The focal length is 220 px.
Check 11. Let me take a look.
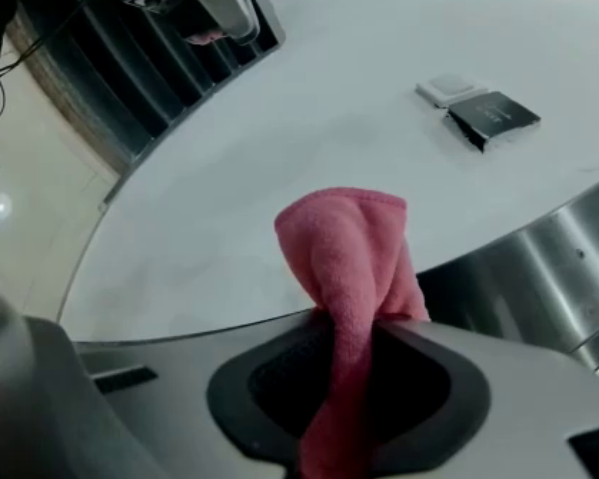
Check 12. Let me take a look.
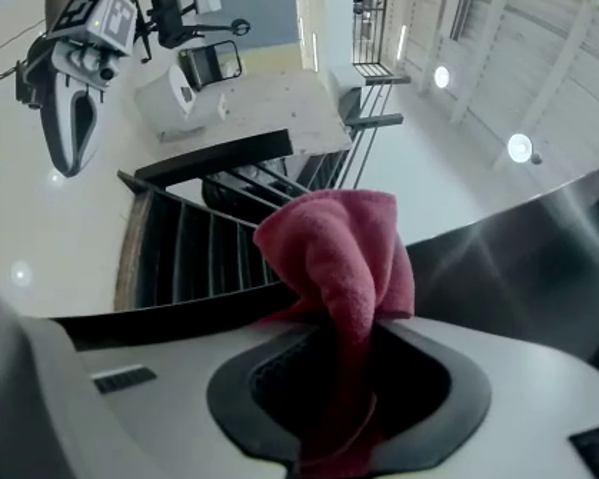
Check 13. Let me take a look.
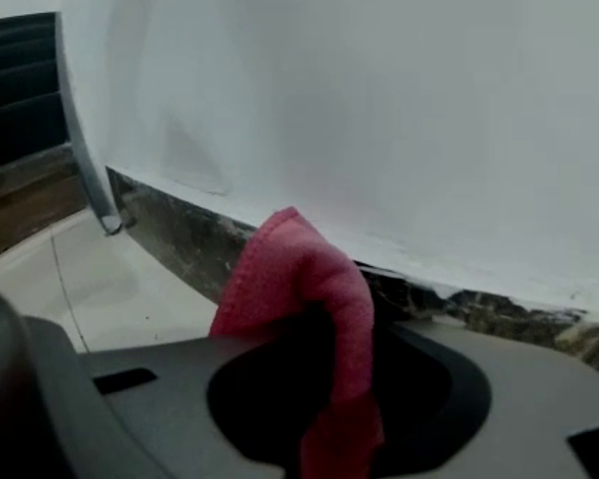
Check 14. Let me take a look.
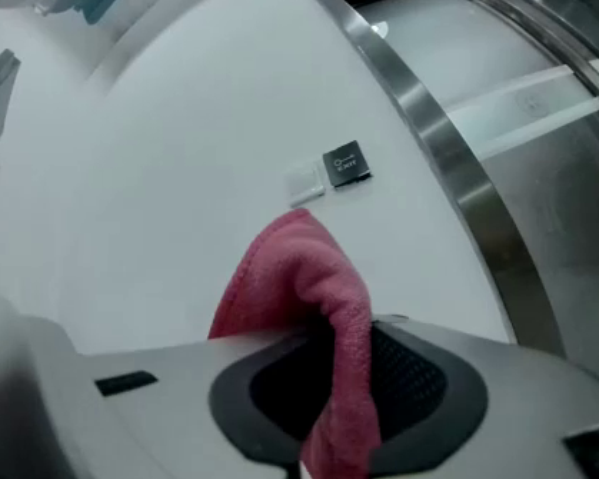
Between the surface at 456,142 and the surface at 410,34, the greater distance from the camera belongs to the surface at 410,34.
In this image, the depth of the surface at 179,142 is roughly 74.1 cm.
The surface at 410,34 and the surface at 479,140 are 61.3 cm apart.
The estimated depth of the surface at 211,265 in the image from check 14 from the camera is 54.9 cm.
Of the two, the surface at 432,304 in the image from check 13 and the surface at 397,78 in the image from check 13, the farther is the surface at 432,304 in the image from check 13.
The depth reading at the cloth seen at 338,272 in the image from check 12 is 9.8 cm.
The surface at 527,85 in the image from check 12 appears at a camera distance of 181.2 cm.
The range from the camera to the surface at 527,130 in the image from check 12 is 221.3 cm.
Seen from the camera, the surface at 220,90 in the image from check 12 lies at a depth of 230.2 cm.
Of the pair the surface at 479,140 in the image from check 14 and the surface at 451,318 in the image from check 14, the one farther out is the surface at 479,140 in the image from check 14.
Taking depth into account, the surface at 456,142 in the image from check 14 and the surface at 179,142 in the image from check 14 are 88.5 cm apart.
